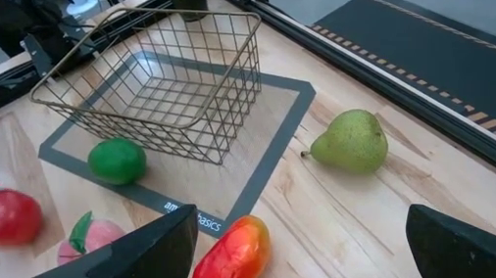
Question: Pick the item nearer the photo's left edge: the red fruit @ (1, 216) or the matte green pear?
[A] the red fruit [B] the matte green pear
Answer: A

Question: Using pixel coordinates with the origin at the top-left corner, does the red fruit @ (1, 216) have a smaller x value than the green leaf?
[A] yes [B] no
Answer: A

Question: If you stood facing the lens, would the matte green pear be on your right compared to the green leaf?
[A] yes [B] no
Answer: B

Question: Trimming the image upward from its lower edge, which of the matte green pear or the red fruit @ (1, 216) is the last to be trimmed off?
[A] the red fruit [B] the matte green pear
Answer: B

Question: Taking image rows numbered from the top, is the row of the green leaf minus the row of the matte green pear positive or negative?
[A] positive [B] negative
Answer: A

